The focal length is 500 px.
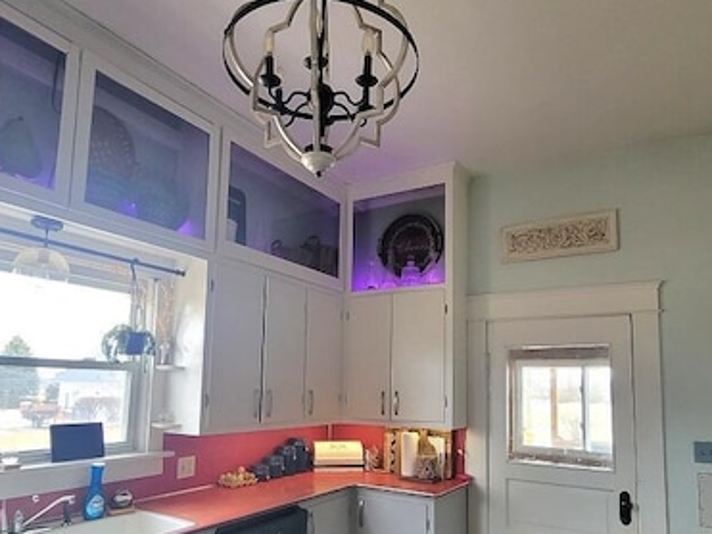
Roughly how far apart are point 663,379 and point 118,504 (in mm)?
2959

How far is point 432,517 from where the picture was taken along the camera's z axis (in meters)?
2.71

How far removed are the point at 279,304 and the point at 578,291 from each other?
1.85 metres

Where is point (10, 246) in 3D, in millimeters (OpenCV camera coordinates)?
(-1464, -72, 2121)

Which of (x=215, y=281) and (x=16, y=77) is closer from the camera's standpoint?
(x=16, y=77)

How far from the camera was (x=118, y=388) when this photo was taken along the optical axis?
252 cm

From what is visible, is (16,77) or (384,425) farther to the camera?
(384,425)

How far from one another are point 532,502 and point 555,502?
14 centimetres

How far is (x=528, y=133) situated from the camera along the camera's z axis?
3.05 meters

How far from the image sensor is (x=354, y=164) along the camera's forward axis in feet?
11.4

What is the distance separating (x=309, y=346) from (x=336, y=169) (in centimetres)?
125

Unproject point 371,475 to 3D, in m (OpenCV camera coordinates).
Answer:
(0.10, 1.41, 3.20)

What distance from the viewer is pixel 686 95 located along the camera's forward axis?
266cm

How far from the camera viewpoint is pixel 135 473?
236 cm

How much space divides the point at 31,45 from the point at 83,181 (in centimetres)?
52

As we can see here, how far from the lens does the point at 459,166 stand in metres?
3.48

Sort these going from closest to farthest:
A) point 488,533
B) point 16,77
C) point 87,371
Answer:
point 16,77 → point 87,371 → point 488,533

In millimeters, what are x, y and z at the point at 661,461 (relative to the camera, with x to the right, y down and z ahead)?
(1698, 1095, 2688)

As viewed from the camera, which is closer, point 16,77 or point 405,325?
point 16,77

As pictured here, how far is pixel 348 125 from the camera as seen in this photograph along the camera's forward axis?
3034 mm

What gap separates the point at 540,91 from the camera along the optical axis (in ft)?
8.70

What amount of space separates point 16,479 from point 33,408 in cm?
34

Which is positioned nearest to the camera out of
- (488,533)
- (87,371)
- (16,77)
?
(16,77)
